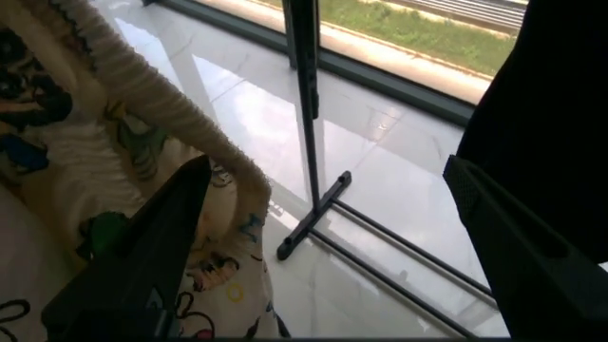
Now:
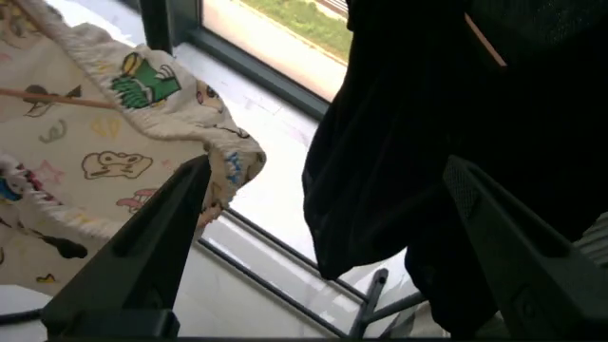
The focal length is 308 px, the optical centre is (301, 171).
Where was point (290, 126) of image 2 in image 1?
[420, 132]
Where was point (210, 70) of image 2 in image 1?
[331, 86]
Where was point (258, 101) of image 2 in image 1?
[382, 108]
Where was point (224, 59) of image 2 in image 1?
[343, 73]
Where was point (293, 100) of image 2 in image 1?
[419, 103]
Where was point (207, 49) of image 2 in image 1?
[327, 67]
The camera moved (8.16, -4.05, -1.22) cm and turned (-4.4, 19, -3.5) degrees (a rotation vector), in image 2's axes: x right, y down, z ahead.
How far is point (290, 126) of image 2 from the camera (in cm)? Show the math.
In image 1: (420, 132)
Lens distortion: small
With the camera's turn undone = (420, 132) rotated by (4.4, -19, 3.5) degrees = (316, 115)
Disparity in x = 316 − 290 = 26 px
Pixels from centre = 316 − 301 = 15 px
Depth = (focal length × move right − pixels from centre × move ahead) / disparity = (308 × 8.16 − 15 × (-1.22)) / 26 = (2513.28 − (-18.3)) / 26 = 2531.58 / 26 = 97.4 cm
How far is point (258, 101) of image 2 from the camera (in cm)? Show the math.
In image 1: (382, 108)
Lens distortion: small
With the camera's turn undone = (382, 108) rotated by (4.4, -19, 3.5) degrees = (283, 87)
Disparity in x = 283 − 258 = 25 px
Pixels from centre = 283 − 301 = -18 px
Depth = (focal length × move right − pixels from centre × move ahead) / disparity = (308 × 8.16 − (-18) × (-1.22)) / 25 = (2513.28 − 21.96) / 25 = 2491.32 / 25 = 99.7 cm
